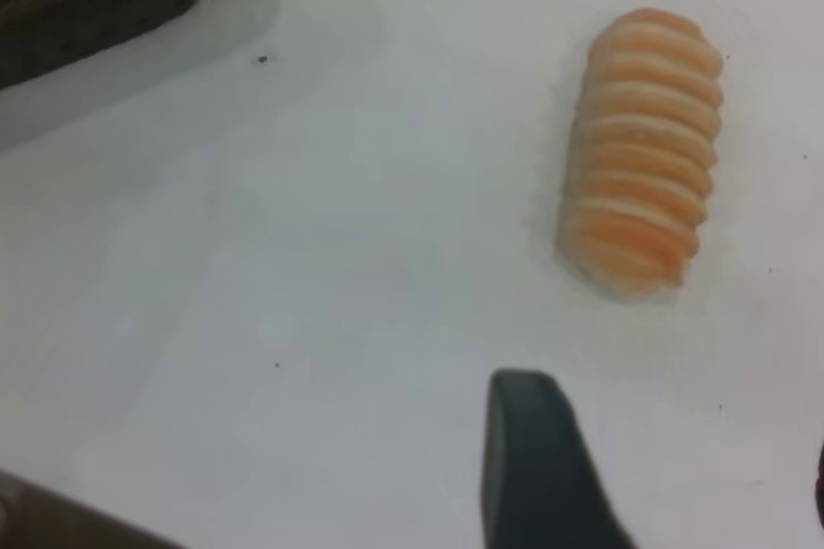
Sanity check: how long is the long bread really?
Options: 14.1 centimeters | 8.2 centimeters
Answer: 14.1 centimeters
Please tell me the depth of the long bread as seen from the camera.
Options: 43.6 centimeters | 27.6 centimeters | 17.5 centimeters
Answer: 43.6 centimeters
